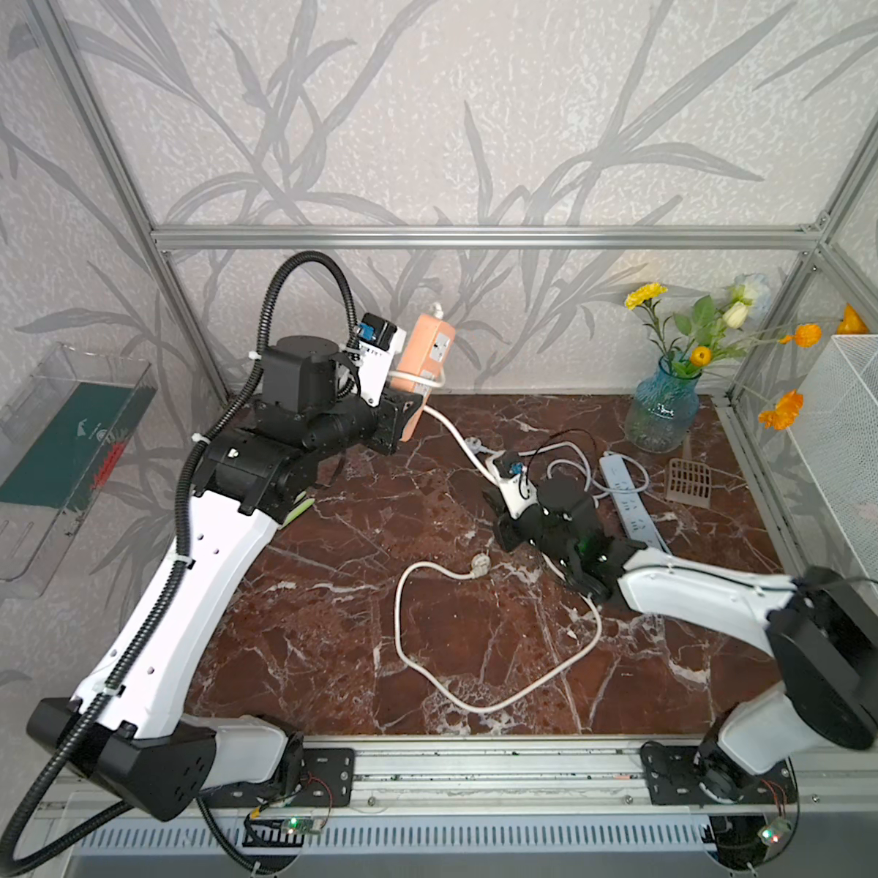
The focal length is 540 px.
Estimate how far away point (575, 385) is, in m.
1.260
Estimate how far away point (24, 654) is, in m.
0.714
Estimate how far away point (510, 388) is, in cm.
127.0
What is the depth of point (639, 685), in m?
0.834
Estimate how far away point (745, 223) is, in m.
0.966
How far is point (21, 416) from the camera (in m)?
0.700
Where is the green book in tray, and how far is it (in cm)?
(67, 464), 68.1 cm
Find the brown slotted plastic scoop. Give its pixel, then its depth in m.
(688, 481), 1.051 m
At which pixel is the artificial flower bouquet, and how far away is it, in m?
(691, 343), 1.023 m
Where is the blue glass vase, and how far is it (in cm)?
(661, 413), 104.8 cm
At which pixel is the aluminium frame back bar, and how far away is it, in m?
(381, 238), 1.368 m
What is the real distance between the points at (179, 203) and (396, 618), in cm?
79.0
